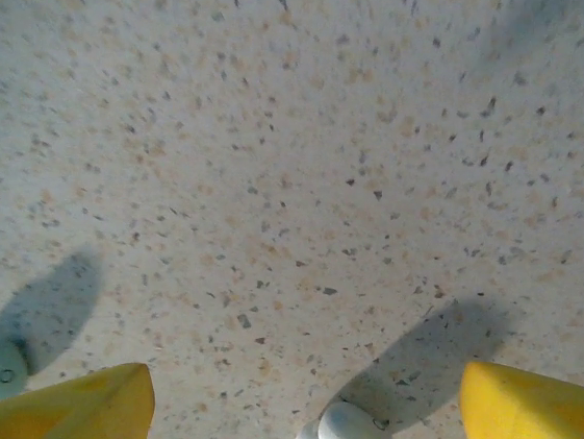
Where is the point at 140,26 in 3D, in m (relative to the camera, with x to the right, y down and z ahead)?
(-0.048, -0.061, 0.131)

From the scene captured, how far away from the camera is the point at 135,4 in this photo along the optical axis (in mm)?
131

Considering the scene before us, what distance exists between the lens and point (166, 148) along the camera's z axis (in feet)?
0.426

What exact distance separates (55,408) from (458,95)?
0.116 metres

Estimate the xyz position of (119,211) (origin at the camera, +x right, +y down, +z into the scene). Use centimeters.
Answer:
(-5.6, -0.3, 13.4)

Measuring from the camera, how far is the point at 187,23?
0.128m

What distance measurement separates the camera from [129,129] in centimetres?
13.3

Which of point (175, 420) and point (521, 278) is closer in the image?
point (521, 278)

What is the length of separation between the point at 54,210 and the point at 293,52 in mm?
95

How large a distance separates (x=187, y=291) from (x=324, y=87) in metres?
0.075

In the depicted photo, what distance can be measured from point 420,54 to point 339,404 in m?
0.101

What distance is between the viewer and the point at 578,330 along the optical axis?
0.105 meters

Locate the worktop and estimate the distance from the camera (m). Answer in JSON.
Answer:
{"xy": [298, 187], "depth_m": 0.121}

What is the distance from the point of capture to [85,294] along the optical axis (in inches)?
5.39

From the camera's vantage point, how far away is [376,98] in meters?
0.115

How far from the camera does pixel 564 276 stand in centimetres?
10.5
